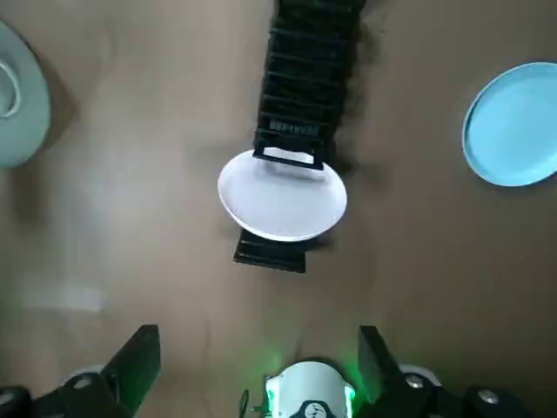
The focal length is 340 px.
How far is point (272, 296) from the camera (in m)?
0.657
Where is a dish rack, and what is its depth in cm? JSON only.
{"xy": [312, 34], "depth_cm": 47.0}
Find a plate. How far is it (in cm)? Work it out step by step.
Pixel: (509, 131)
Edge pixels: (510, 70), (510, 185)
Size in the image = 185 - 70 = 115 px
Physical size: about 17.9 cm
Depth = focal length * physical size / size in the image = 340 * 17.9 / 115 = 52.9 cm
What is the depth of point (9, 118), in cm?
45.7
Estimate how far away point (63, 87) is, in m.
0.538
